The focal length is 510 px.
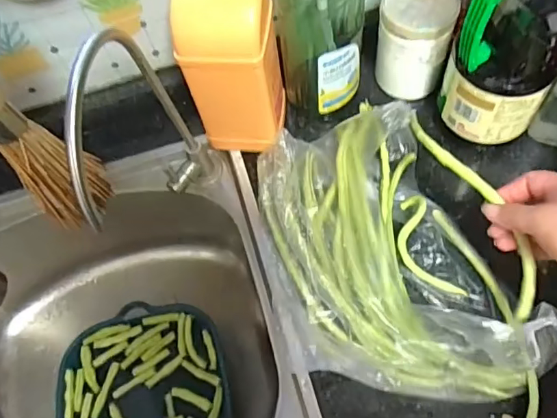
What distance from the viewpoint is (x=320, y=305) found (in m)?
0.516

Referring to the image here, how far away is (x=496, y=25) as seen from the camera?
1.556 feet

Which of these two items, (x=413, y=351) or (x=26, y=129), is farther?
(x=413, y=351)

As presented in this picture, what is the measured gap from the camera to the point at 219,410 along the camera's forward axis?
630 millimetres

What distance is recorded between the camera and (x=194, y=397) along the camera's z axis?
2.111ft

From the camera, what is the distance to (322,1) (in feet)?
1.654

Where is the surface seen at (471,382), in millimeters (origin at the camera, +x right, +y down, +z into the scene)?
(174, 155, 466)

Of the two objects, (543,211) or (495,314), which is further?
(495,314)

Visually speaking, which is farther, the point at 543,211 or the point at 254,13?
the point at 254,13

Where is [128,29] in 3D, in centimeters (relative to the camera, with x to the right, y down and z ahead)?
(-16.6, -20.0, 56.4)

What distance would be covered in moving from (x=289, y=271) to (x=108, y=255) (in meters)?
0.387

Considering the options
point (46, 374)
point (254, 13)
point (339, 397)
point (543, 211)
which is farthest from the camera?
point (46, 374)

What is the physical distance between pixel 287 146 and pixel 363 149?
8.9 cm

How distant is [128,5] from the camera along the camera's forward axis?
0.538 meters

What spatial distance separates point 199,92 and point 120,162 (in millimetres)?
162

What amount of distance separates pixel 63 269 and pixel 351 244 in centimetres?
47.0

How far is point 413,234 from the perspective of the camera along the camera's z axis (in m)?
0.560

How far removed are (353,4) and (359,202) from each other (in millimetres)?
207

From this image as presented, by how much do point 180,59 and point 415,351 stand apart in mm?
352

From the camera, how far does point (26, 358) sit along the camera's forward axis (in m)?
0.753

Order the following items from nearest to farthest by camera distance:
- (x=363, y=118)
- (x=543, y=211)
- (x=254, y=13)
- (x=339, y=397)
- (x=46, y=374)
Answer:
(x=543, y=211), (x=254, y=13), (x=339, y=397), (x=363, y=118), (x=46, y=374)

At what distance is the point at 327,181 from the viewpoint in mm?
589

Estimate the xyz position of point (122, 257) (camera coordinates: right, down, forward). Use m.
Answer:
(-0.243, 0.075, 0.814)
